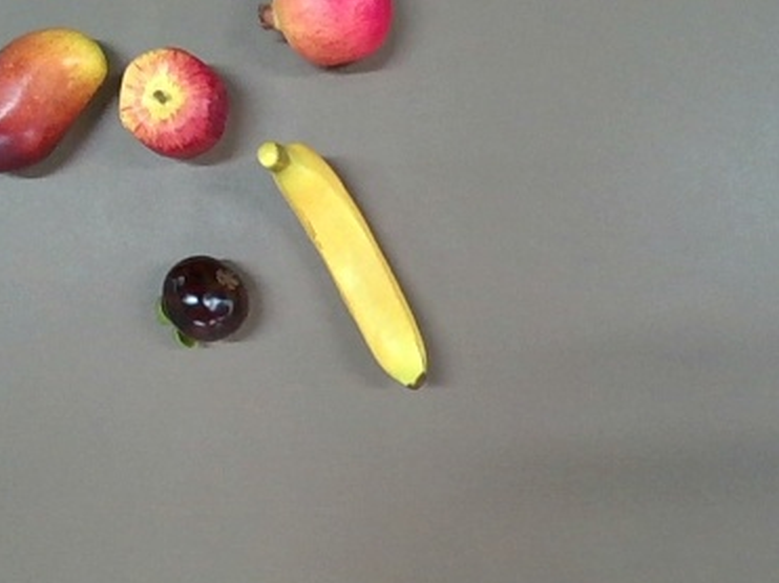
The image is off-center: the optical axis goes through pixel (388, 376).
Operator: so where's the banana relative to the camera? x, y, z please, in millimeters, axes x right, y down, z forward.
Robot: [-52, -127, 536]
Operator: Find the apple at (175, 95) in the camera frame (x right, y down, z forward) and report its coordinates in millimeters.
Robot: [-138, -182, 525]
